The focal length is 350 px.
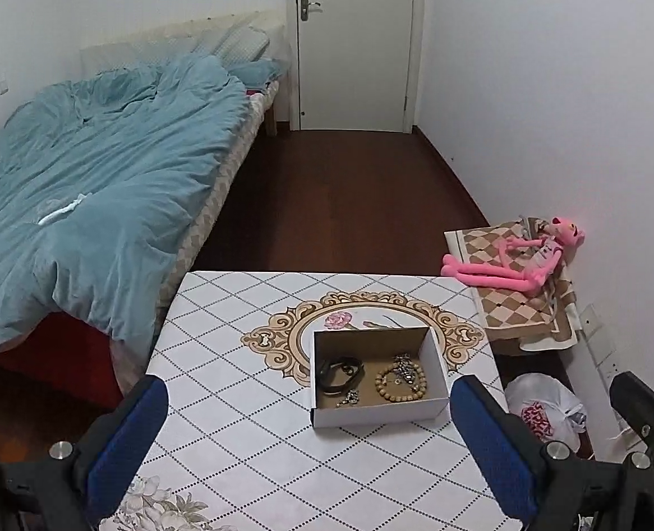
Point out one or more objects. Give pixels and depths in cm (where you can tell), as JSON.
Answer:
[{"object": "silvery chain", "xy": [406, 364]}, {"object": "box", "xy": [380, 378], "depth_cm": 48.5}, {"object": "black band", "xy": [340, 372]}]

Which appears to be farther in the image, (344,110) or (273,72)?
(344,110)

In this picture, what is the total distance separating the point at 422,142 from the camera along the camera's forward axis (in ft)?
7.57

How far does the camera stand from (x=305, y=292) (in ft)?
2.02

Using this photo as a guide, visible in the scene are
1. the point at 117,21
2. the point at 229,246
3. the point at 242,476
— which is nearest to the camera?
the point at 242,476

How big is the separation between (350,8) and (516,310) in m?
2.09

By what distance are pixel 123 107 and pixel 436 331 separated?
1.75 metres

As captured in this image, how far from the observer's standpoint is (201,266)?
1.32 metres

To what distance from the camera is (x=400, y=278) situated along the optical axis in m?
0.65

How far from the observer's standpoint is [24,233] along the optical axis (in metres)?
0.48

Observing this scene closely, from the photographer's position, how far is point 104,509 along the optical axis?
56 millimetres

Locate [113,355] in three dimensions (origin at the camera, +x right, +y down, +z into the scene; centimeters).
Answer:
(-38.2, 16.1, 51.7)

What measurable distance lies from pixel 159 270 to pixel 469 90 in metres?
1.65

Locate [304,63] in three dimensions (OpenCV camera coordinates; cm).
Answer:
(-13.8, -139.9, 208.7)

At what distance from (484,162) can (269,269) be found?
3.617ft

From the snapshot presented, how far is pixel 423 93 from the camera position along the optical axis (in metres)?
2.17

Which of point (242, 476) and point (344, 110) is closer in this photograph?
point (242, 476)

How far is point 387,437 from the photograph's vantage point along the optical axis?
42.1 centimetres
